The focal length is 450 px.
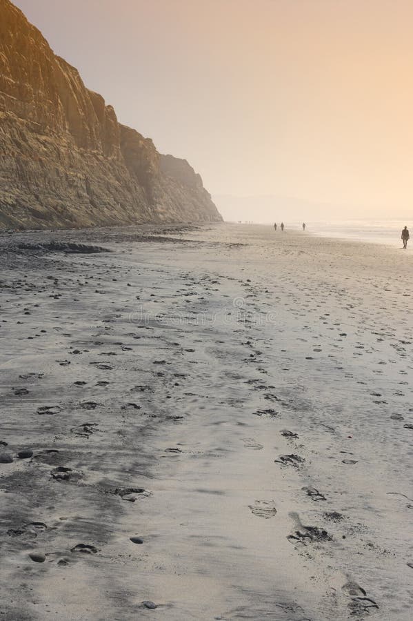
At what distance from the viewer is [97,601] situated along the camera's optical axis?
2512 millimetres

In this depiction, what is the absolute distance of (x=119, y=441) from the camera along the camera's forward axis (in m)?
4.52

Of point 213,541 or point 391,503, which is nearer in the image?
point 213,541

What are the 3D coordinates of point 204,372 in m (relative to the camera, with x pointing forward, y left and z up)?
(6.87, 0.03, -0.94)

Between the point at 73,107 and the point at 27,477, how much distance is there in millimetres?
76852

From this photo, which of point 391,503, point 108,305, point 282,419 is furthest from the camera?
point 108,305

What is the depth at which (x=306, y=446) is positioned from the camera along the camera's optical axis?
4652 millimetres

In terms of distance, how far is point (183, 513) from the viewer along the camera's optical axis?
11.2ft

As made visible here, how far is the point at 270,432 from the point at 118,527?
220cm

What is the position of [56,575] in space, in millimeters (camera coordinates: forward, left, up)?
(2660, 879, -1553)

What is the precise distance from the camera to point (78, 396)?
5.61 meters

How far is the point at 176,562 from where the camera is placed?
2865mm

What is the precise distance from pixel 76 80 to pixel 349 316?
260ft

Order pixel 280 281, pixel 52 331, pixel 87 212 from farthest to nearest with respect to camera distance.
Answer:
pixel 87 212 > pixel 280 281 > pixel 52 331

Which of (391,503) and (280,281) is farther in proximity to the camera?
(280,281)

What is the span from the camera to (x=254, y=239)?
54125 mm

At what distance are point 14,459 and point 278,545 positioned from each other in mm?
2391

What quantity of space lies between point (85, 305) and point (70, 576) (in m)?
8.70

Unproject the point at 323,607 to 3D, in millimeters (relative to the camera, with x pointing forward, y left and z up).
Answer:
(2594, -667, -1699)

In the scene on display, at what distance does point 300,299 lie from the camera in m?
13.8

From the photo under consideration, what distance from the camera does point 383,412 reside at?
18.6ft

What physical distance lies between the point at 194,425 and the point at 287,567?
2.27 metres

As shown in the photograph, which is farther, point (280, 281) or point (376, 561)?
point (280, 281)
